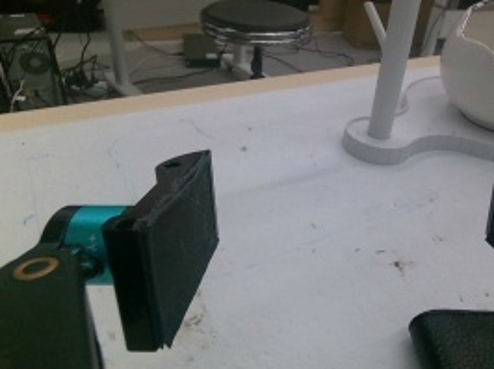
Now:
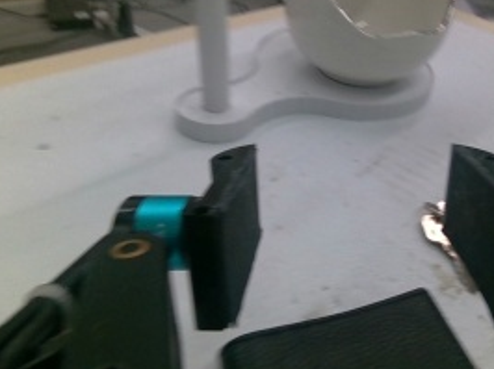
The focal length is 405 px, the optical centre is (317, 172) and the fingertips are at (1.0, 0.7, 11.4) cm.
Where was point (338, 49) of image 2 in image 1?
[491, 96]
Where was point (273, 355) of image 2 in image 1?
[460, 330]
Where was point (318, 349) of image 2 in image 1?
out of view
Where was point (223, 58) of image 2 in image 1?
[396, 94]
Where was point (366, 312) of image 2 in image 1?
out of view
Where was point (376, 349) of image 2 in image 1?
out of view
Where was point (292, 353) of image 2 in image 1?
[476, 332]
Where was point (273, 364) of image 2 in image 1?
[461, 336]
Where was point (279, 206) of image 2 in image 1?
[438, 222]
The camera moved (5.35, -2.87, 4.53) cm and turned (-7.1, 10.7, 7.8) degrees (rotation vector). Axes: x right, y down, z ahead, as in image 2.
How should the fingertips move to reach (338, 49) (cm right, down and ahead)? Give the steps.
In image 1: (491, 96)
Lens distortion: small
With the camera's turn undone = (491, 96) rotated by (7.1, -10.7, -7.8) degrees = (397, 31)
Shift in x = 397 - 338 = 59 px
Pixels from centre = 397 - 317 = 80 px
Depth = (focal length · move right - pixels from centre · move ahead) / shift = (405 · 5.35 - 80 · 4.53) / 59 = (2166.75 - 362.4) / 59 = 1804.35 / 59 = 30.6 cm
Right of the camera = (x - centre x) · depth / focal length = (338 - 317) · 30.6 / 405 = 1.6 cm
Down from the camera = (y - centre y) · depth / focal length = (49 - 172) · 30.6 / 405 = -9.3 cm
From the fingertips = (right, down, depth) - fingertips = (1.6, -9.3, 30.6) - (1.0, 0.7, 11.4) = (0.6, -10.0, 19.2) cm
Is that point where the fingertips would close? no
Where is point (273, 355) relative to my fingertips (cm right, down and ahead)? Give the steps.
In image 1: (460, 330)
Lens distortion: small
With the camera's turn undone = (460, 330) rotated by (7.1, -10.7, -7.8) degrees = (391, 255)
Shift in x = 391 - 273 = 118 px
Pixels from centre = 391 - 317 = 74 px
Depth = (focal length · move right - pixels from centre · move ahead) / shift = (405 · 5.35 - 74 · 4.53) / 118 = (2166.75 - 335.22) / 118 = 1831.53 / 118 = 15.5 cm
Right of the camera = (x - centre x) · depth / focal length = (273 - 317) · 15.5 / 405 = -1.7 cm
Down from the camera = (y - centre y) · depth / focal length = (355 - 172) · 15.5 / 405 = 7.0 cm
From the fingertips = (right, down, depth) - fingertips = (-1.7, 7.0, 15.5) - (1.0, 0.7, 11.4) = (-2.7, 6.3, 4.1) cm
Is that point where the fingertips would close? no
